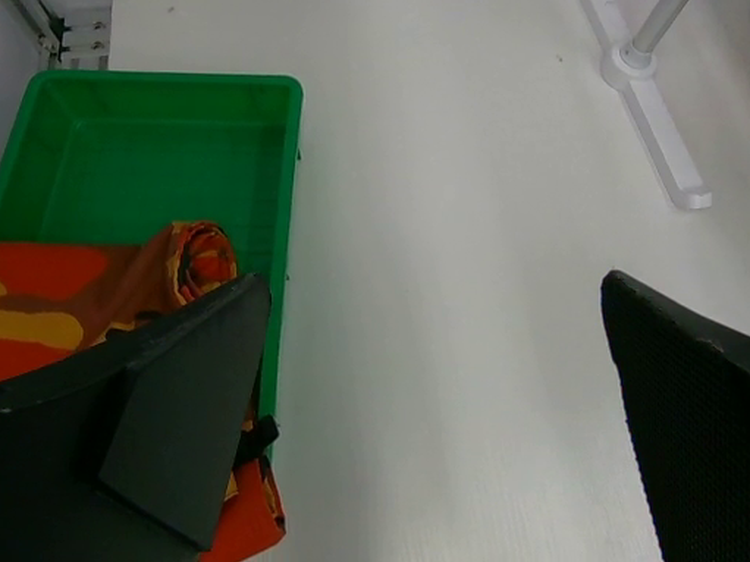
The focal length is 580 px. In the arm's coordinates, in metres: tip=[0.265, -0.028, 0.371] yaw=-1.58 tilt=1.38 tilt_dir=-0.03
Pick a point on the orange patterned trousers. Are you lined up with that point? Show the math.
Orange patterned trousers: pixel (50, 307)
Where the gripper would land, going straight down: (400, 449)
Offset right in the picture ≈ -0.258 m
Offset up in the picture ≈ 0.082 m
Picture right, in the arm's axes = (cos(yaw), sin(yaw)) = (cos(-1.58), sin(-1.58)) = (-0.009, -1.000)
Picture up, in the arm's axes = (-sin(yaw), cos(yaw)) = (1.000, -0.009)
Move = offset right · picture right + offset up · picture up = -0.258 · (-0.009, -1.000) + 0.082 · (1.000, -0.009) = (0.084, 0.257) m
Goal = tip + move = (0.265, -0.028) + (0.084, 0.257) = (0.349, 0.229) m
Length of the move = √(0.084² + 0.257²) = 0.270 m
Lined up (within 0.02 m)? 0.270 ≥ 0.02, so no
